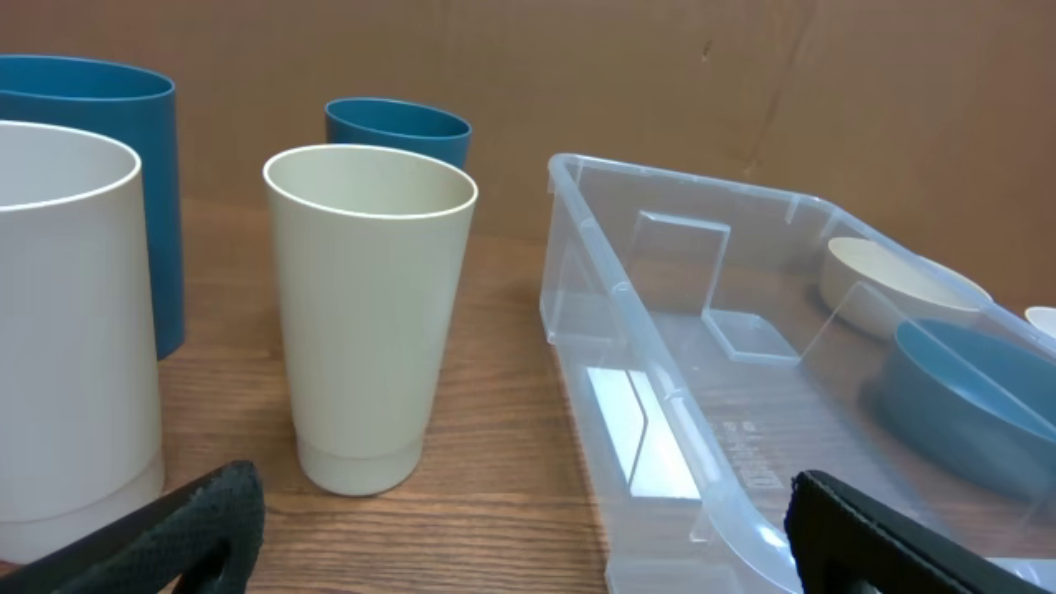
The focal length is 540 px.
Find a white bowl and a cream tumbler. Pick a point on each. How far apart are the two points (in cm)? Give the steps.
White bowl: pixel (863, 263), depth: about 44.6 cm
Cream tumbler: pixel (375, 269), depth: about 20.9 cm
Offset in the image plane: about 34.0 cm
Depth offset = 44.6 - 20.9 = 23.7 cm
Straight-line distance = sqrt(offset in the image plane^2 + depth offset^2) = sqrt(34.0^2 + 23.7^2) = 41.4 cm
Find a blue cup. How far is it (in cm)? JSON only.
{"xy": [137, 106], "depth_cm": 26.7}
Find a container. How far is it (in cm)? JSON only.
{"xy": [728, 380], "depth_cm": 44.6}
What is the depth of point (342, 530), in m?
0.267
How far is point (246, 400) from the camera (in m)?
0.328
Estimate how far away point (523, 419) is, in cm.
36.4
